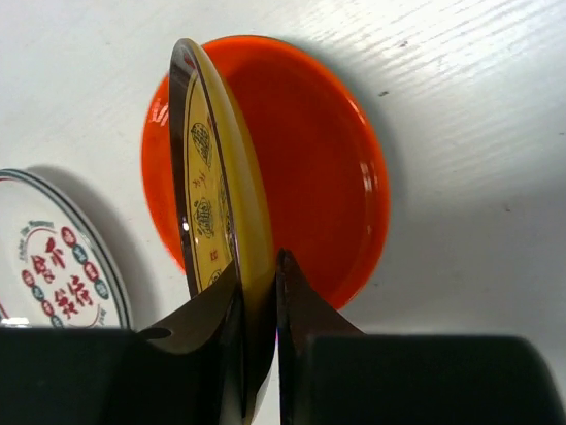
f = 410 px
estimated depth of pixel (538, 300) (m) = 0.180
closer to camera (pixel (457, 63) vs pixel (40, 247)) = pixel (457, 63)
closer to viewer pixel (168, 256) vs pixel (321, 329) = pixel (321, 329)
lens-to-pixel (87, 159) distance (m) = 0.297
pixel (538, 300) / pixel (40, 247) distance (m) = 0.364
